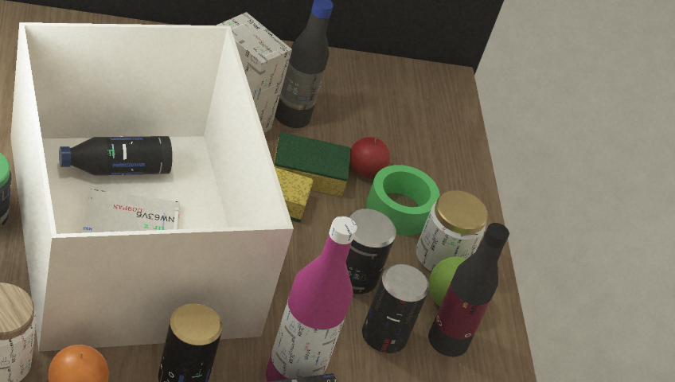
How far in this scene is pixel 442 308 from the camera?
1827 mm

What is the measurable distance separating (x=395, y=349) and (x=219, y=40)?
0.516 m

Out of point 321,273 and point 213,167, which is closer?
point 321,273

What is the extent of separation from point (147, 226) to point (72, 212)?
109 mm

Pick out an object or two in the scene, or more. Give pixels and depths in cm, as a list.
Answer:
- can (395, 308): 176.7 cm

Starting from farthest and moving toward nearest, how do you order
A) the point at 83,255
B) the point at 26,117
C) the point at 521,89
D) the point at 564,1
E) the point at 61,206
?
the point at 564,1, the point at 521,89, the point at 61,206, the point at 26,117, the point at 83,255

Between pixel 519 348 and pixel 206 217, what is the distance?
0.494 m

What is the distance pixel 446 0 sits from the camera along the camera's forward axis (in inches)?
88.45

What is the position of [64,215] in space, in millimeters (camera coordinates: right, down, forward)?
(-390, 35, 1878)

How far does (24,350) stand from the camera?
5.316 ft

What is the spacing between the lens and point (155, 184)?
1.962 meters

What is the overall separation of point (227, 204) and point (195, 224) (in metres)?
0.055

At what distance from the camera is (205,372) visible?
1677 mm

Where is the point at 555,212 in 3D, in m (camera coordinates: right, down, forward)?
(0.524, 0.053, 3.169)

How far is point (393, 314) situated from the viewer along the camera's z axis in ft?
5.826

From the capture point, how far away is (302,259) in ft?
6.320

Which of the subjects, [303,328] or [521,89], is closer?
[303,328]

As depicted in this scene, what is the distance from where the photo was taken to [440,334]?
1.842 m
